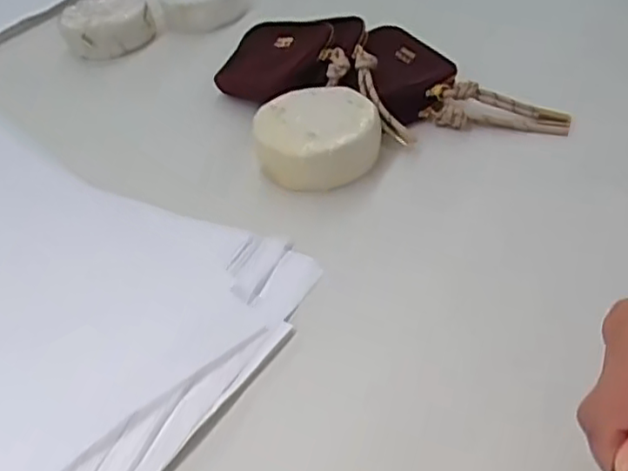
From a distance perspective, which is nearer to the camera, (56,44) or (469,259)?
(469,259)

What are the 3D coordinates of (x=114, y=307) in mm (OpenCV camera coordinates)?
(-162, 59, 537)

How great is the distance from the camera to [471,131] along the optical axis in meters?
0.531

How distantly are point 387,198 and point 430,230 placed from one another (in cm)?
5.6

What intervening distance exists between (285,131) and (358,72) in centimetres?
9.4

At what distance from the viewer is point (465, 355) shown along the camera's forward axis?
2.045 feet

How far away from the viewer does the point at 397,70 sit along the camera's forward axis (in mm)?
566

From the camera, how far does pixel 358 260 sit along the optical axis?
1.883 feet

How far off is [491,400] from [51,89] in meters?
0.550

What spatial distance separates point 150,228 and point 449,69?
275 mm

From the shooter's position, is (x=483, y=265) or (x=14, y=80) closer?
(x=483, y=265)

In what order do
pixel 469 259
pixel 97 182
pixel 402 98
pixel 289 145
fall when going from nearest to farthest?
pixel 289 145
pixel 402 98
pixel 469 259
pixel 97 182

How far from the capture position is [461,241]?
58.4 centimetres

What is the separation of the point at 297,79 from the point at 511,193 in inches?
8.29

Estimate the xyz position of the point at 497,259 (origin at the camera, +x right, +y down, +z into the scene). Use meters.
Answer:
(0.167, 0.022, 0.596)

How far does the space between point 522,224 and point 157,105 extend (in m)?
0.368

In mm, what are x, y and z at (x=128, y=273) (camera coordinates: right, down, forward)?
(-149, 31, 529)

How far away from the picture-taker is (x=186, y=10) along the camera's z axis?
0.719 m

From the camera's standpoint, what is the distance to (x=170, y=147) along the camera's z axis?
641 mm

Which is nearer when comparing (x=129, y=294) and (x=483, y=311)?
(x=129, y=294)

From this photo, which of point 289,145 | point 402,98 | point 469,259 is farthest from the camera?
point 469,259

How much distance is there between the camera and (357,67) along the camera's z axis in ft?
1.776

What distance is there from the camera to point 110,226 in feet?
1.731
